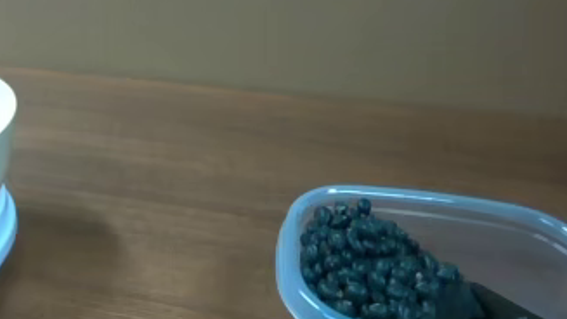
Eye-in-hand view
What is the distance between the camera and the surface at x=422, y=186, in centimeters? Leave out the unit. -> 49.6
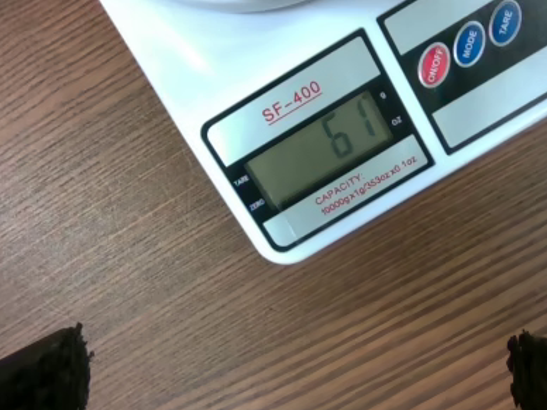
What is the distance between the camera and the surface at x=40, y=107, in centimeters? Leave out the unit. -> 19.0
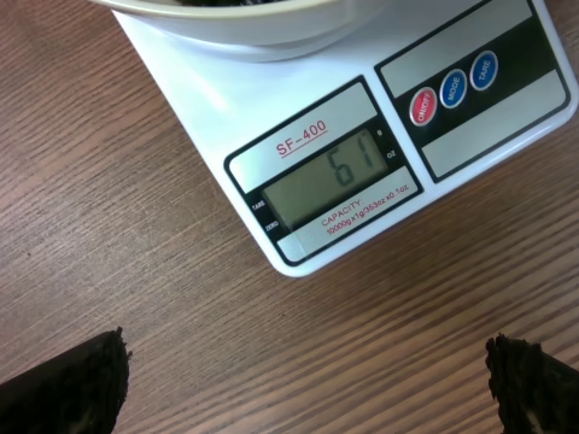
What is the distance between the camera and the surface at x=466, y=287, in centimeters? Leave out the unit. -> 18.2
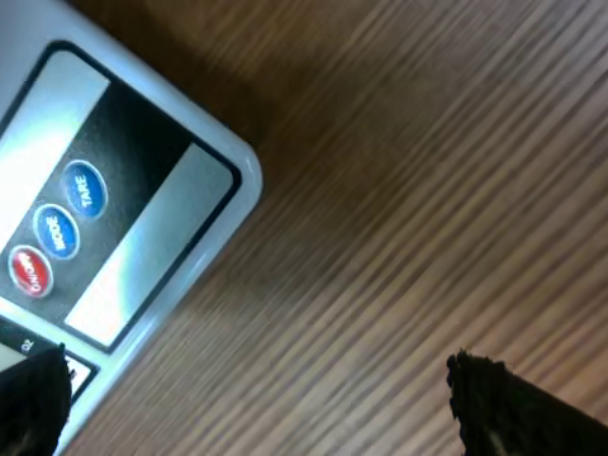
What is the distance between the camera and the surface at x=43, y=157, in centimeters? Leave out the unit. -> 9.7
